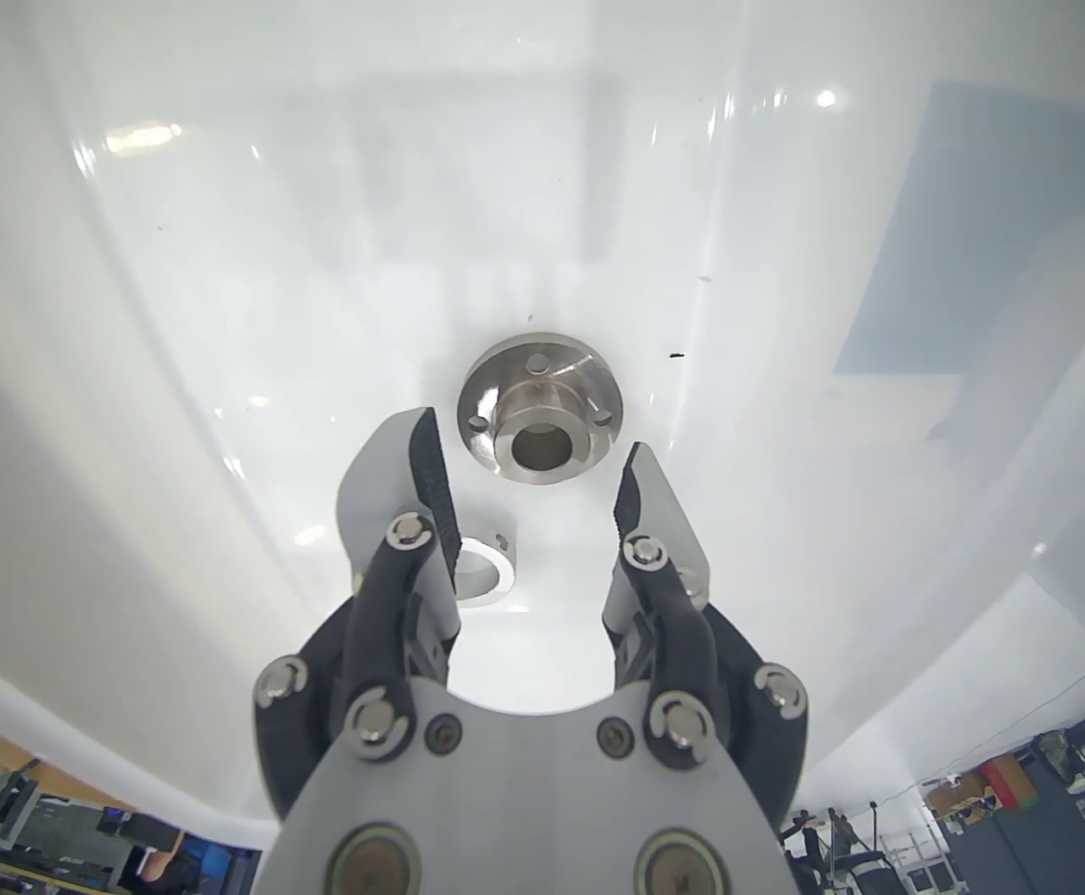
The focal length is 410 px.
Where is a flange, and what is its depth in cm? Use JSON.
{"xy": [540, 402], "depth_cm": 11.8}
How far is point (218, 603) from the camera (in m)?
0.21
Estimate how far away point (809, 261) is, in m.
0.12
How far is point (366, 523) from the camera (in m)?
0.09
